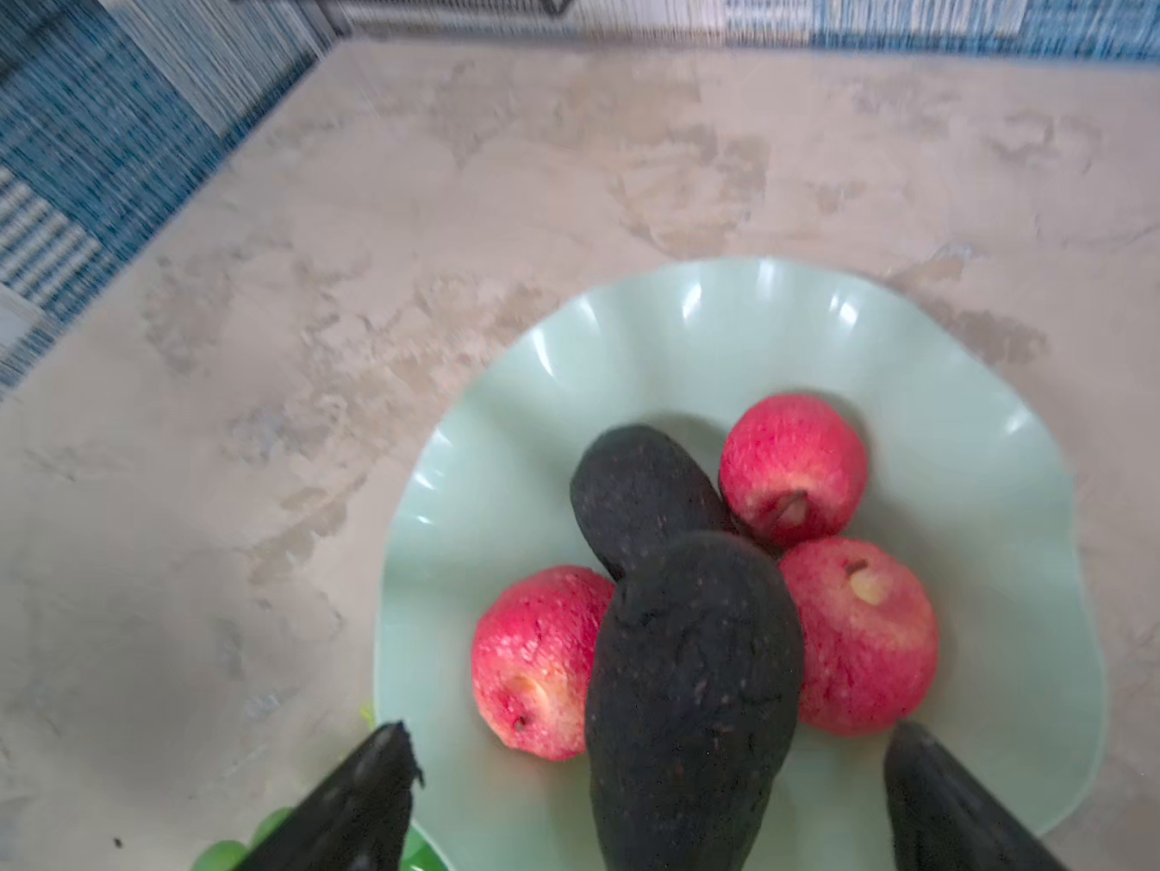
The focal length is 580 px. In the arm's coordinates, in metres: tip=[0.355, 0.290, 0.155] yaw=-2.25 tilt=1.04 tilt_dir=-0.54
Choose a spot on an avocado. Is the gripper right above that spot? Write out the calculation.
Avocado: at (695, 679)
Spot straight below the gripper: (691, 782)
Error right in the image: about 0.002 m
Error up in the image: about 0.020 m
Image right, in the arm's axes = (cos(yaw), sin(yaw)) = (cos(-2.25), sin(-2.25)) = (-0.628, -0.778)
Image up, in the arm's axes = (-sin(yaw), cos(yaw)) = (0.778, -0.628)
Move = error right * image right + error up * image up = 0.002 * (-0.628, -0.778) + 0.020 * (0.778, -0.628) = (0.014, -0.014) m
New position = tip + move = (0.355, 0.290) + (0.014, -0.014) = (0.369, 0.276) m
Length of the move = sqrt(0.014^2 + (-0.014)^2) = 0.01980 m
Lined up (within 0.02 m)? 0.01980 < 0.02, so yes
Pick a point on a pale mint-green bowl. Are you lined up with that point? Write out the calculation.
Pale mint-green bowl: at (678, 344)
Spot straight below the gripper: (691, 782)
Error right in the image: about -0.005 m
Error up in the image: about 0.156 m
Image right, in the arm's axes = (cos(yaw), sin(yaw)) = (cos(-2.25), sin(-2.25)) = (-0.628, -0.778)
Image up, in the arm's axes = (-sin(yaw), cos(yaw)) = (0.778, -0.628)
Move = error right * image right + error up * image up = -0.005 * (-0.628, -0.778) + 0.156 * (0.778, -0.628) = (0.125, -0.094) m
New position = tip + move = (0.355, 0.290) + (0.125, -0.094) = (0.480, 0.196) m
Length of the move = sqrt(0.125^2 + (-0.094)^2) = 0.156 m
Lined up (within 0.02 m)? 0.156 >= 0.02, so no
